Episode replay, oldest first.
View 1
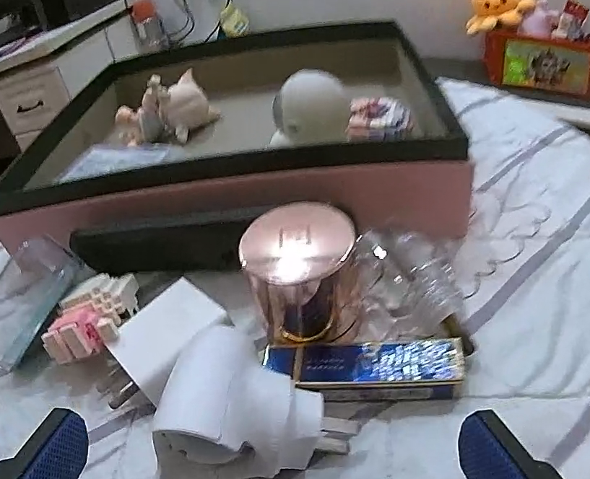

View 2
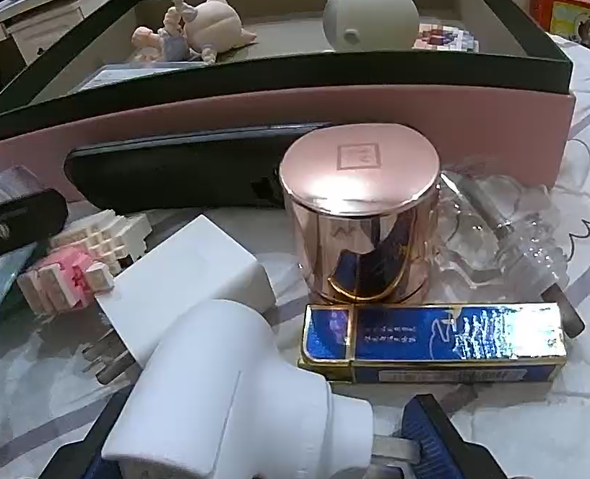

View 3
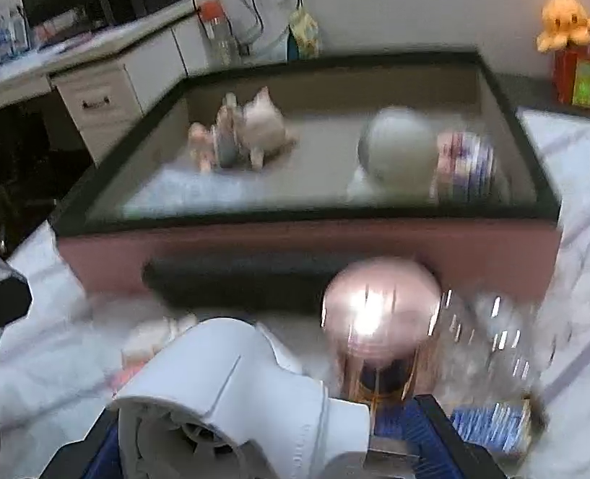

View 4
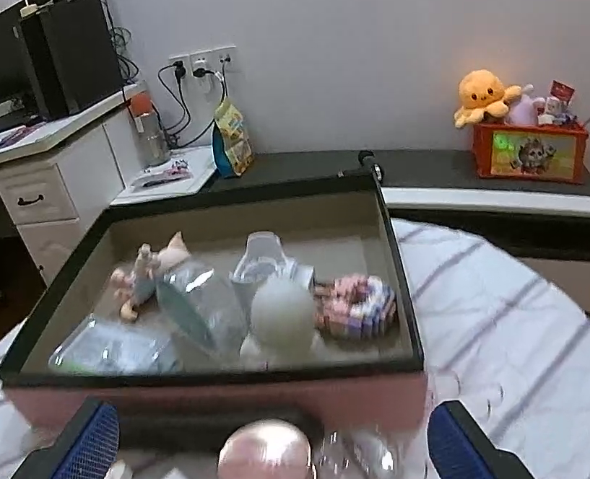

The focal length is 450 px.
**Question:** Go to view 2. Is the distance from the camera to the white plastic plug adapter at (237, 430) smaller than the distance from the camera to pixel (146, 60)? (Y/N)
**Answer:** Y.

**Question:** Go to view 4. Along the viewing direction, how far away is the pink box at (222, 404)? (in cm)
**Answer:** The pink box at (222, 404) sits 23.3 centimeters from the camera.

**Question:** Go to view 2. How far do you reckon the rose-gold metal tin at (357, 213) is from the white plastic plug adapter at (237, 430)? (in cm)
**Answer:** The real-world distance between the rose-gold metal tin at (357, 213) and the white plastic plug adapter at (237, 430) is approximately 5.8 centimeters.

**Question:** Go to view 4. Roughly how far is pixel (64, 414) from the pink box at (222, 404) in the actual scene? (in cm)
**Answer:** The Euclidean distance from pixel (64, 414) to the pink box at (222, 404) measures 12.0 centimeters.

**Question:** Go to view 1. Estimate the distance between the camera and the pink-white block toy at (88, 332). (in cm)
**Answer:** From the lens, the pink-white block toy at (88, 332) is about 18.0 centimeters away.

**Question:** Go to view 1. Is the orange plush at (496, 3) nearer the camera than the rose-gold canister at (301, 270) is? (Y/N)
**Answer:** N.

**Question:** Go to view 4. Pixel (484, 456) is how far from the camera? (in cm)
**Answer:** The image puts pixel (484, 456) at a depth of 8.1 centimeters.

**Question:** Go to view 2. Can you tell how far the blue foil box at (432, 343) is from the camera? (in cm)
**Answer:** The blue foil box at (432, 343) appears at a camera distance of 11.8 centimeters.

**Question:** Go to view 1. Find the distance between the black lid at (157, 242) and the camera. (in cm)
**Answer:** The depth at the black lid at (157, 242) is 21.6 centimeters.

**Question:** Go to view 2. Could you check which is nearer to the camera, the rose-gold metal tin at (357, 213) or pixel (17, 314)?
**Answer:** Weighing the rose-gold metal tin at (357, 213) against pixel (17, 314) for camera distance, the nearer is the rose-gold metal tin at (357, 213).

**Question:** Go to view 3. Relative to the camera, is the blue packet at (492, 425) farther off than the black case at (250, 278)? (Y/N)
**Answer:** N.

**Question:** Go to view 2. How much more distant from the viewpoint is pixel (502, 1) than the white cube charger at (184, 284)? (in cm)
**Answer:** From the viewpoint, pixel (502, 1) is farther than the white cube charger at (184, 284) by approximately 6.1 centimeters.

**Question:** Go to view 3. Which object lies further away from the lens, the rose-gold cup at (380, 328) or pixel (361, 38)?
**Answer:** Between the rose-gold cup at (380, 328) and pixel (361, 38), the greater distance from the camera belongs to pixel (361, 38).

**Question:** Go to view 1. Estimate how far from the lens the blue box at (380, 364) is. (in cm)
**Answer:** The camera sees the blue box at (380, 364) at a depth of 16.2 centimeters.

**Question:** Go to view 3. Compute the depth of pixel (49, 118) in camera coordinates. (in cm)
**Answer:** The range from the camera to pixel (49, 118) is 207.3 centimeters.

